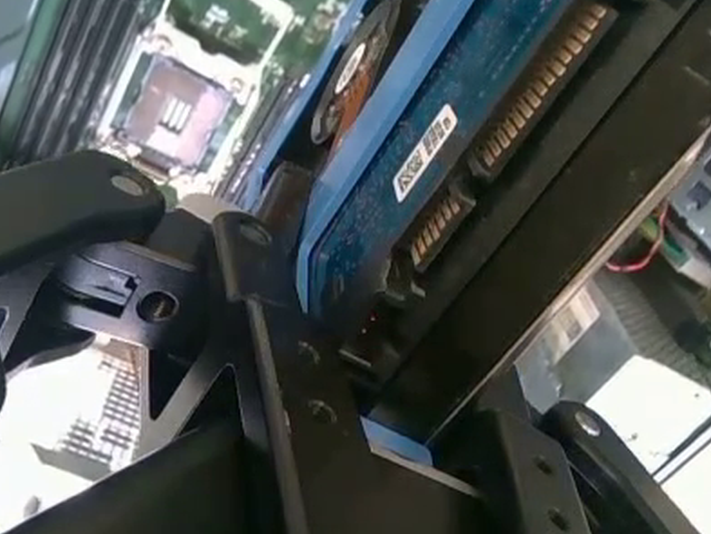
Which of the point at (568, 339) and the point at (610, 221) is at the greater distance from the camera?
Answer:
I think the point at (568, 339).
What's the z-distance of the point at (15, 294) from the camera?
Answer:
9.1 centimetres, roughly.
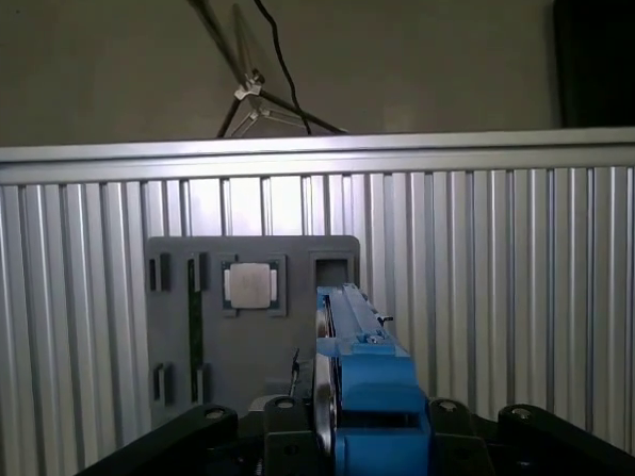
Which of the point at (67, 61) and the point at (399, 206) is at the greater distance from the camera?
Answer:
I think the point at (67, 61).
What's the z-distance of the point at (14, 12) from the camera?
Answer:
123.1 centimetres, roughly.
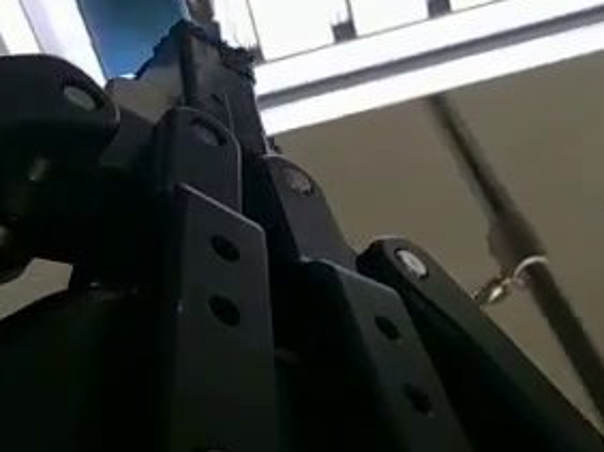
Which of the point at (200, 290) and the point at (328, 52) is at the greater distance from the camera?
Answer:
I think the point at (328, 52).
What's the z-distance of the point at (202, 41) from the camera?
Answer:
15.5 centimetres, roughly.
